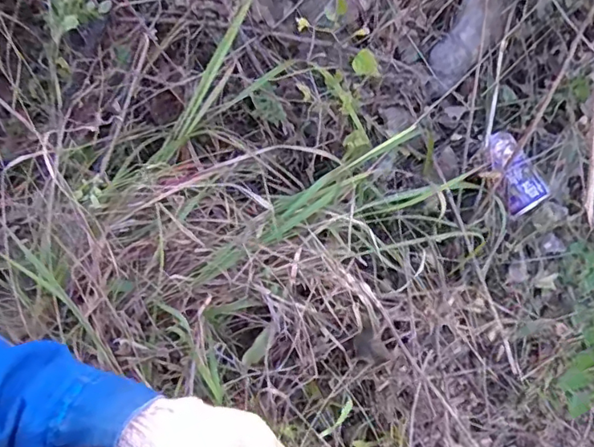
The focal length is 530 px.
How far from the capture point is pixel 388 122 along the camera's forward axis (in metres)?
0.799

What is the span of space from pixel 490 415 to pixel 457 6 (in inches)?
24.25

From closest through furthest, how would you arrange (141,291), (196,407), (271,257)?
(196,407) < (141,291) < (271,257)

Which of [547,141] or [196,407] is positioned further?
[547,141]

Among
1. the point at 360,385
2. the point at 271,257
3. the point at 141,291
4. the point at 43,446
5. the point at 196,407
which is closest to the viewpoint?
the point at 43,446

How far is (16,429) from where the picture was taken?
0.322 m

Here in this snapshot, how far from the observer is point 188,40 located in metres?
0.765

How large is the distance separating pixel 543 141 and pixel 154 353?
0.625 meters

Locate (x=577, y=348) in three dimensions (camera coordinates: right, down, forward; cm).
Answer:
(40.7, 18.1, 77.1)

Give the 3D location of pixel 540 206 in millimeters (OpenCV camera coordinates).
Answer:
(365, -26, 796)

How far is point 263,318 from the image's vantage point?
2.349 ft

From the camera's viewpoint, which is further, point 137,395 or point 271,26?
point 271,26

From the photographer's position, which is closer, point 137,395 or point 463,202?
point 137,395

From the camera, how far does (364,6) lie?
79.9 centimetres

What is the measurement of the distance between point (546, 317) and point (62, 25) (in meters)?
0.767

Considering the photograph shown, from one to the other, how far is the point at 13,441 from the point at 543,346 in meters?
0.706

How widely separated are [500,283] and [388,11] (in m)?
0.445

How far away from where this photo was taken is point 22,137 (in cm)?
79.1

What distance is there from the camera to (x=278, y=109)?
68.4 centimetres

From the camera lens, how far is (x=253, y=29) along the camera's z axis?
75.3 cm

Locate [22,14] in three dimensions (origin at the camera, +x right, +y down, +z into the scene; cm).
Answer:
(-37.7, -28.8, 73.1)

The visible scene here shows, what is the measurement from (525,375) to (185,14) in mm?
693

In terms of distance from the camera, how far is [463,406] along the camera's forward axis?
77.3 cm
